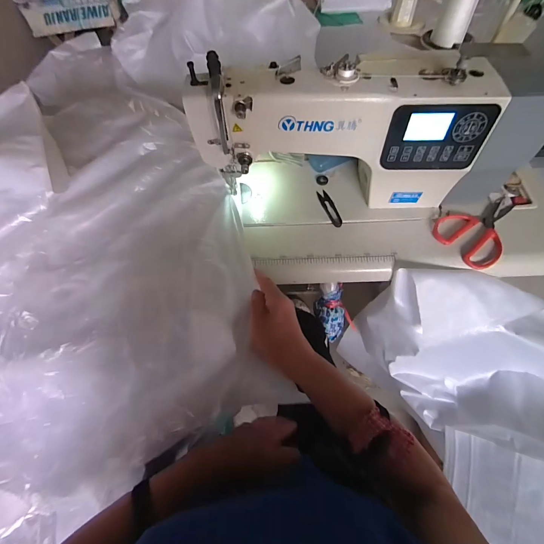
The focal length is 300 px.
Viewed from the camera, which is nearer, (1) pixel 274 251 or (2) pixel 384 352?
(1) pixel 274 251

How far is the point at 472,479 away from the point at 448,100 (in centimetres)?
72.2

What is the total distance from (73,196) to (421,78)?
640 millimetres

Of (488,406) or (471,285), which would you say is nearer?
(471,285)

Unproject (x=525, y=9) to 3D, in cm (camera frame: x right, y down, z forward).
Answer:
(51.5, -53.2, 61.3)

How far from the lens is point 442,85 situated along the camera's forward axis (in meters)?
0.427

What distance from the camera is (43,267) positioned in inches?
21.88

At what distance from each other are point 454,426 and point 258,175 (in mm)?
700

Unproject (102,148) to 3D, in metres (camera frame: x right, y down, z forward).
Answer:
(-0.408, -0.297, 0.726)

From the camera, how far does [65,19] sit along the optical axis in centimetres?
167.5

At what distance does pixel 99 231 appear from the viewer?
22.75 inches

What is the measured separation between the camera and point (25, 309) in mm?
527

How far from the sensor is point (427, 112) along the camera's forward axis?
428 millimetres

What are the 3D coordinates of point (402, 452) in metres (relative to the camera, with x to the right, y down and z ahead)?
(0.152, 0.211, 0.352)

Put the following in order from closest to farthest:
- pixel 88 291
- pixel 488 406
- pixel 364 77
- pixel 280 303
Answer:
1. pixel 280 303
2. pixel 364 77
3. pixel 88 291
4. pixel 488 406

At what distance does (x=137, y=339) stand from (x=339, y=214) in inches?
17.30

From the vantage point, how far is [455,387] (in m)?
0.708

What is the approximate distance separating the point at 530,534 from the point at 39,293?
982 millimetres

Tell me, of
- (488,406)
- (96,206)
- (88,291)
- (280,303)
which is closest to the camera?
(280,303)

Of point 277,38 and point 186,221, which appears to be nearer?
point 186,221

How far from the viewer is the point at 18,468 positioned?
534 mm

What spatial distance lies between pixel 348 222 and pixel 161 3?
151.9cm

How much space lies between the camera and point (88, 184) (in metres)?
0.622
